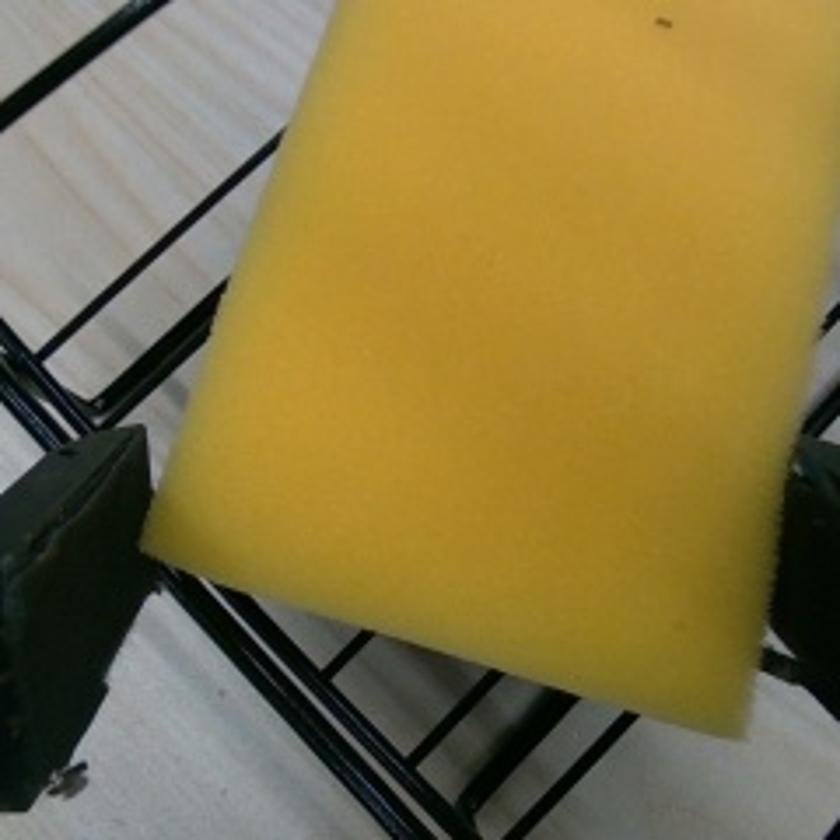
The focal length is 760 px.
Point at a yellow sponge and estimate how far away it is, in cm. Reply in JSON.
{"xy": [477, 463], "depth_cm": 8.8}
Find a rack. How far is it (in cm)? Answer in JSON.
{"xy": [474, 771], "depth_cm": 14.2}
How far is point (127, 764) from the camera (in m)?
0.145
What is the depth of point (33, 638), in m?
0.066
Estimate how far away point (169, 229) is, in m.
0.170
